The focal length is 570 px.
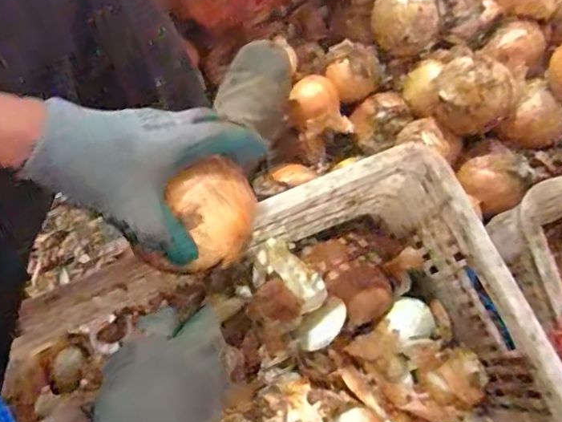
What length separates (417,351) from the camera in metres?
0.68

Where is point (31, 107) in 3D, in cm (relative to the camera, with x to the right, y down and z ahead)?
(-17.3, -7.2, 38.1)

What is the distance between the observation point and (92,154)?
1.340ft

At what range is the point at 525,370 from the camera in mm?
578

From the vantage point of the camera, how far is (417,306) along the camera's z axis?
2.265ft

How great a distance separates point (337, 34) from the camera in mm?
894

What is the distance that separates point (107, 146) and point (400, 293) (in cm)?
42.2

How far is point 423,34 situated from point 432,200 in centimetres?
30.3

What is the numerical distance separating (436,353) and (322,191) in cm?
23.3

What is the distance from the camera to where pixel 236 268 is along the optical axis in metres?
0.70

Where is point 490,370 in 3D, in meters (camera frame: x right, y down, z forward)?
(0.224, 0.172, 0.643)

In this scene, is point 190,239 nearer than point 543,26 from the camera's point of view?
Yes

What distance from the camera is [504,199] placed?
0.72m

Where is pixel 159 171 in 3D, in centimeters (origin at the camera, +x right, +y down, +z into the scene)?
(-9.5, -3.1, 43.5)

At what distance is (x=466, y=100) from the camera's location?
707 millimetres

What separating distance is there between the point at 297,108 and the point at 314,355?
0.36 metres

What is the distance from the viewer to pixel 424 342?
2.162 ft

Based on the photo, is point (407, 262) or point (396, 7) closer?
point (407, 262)

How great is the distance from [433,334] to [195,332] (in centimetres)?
36.6

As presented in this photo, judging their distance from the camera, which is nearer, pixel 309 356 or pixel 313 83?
pixel 309 356

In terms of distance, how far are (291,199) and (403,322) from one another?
224 millimetres

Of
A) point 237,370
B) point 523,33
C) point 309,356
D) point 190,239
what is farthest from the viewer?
point 523,33

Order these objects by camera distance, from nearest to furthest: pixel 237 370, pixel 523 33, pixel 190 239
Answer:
pixel 190 239 < pixel 237 370 < pixel 523 33
